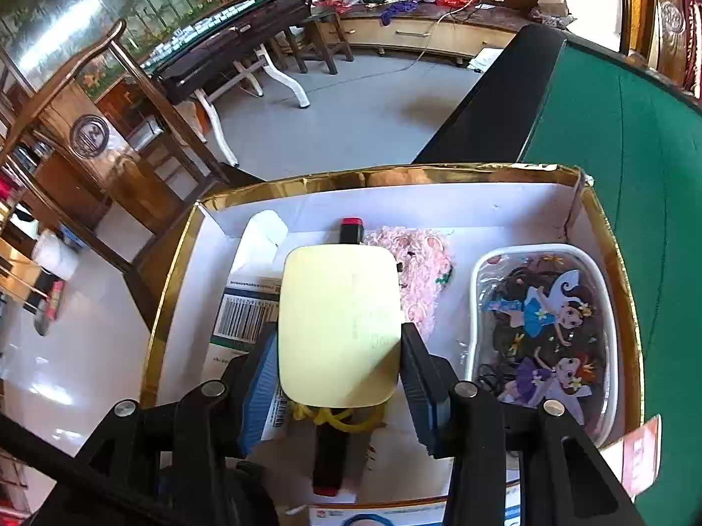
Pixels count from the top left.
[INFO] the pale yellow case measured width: 4.3 cm.
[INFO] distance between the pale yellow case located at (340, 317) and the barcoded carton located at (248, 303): 5.3 cm.
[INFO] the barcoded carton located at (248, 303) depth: 13.8 cm.
